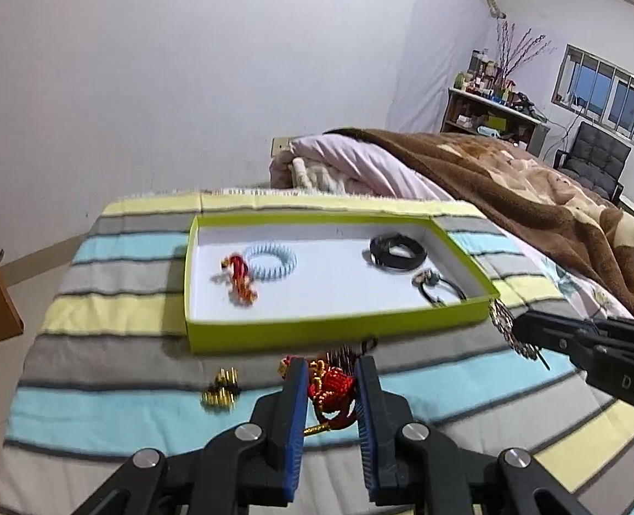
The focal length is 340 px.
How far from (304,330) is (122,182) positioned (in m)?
1.16

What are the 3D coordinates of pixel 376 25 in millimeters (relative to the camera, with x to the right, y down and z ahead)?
(292, -1209, 1431)

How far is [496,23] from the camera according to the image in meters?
1.94

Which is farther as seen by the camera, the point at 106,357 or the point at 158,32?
the point at 158,32

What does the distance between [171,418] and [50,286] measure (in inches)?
43.46

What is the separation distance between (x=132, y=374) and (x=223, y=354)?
0.07 metres

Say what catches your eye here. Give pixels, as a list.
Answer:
- red-and-gold bracelet (332,388)

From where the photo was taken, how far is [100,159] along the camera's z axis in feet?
3.21

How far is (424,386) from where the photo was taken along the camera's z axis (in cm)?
23.2

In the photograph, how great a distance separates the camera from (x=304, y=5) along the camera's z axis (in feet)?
3.75

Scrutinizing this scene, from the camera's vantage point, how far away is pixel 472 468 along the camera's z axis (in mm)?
62

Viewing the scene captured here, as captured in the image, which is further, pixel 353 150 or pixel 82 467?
pixel 353 150

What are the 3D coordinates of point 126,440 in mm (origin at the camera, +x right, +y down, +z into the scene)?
(-119, 109, 161)

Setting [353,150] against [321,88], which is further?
[321,88]

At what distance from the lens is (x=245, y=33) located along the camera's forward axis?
1.08m

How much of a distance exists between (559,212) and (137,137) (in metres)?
1.33

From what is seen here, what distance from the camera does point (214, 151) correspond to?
1.29m

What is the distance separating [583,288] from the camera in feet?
1.50
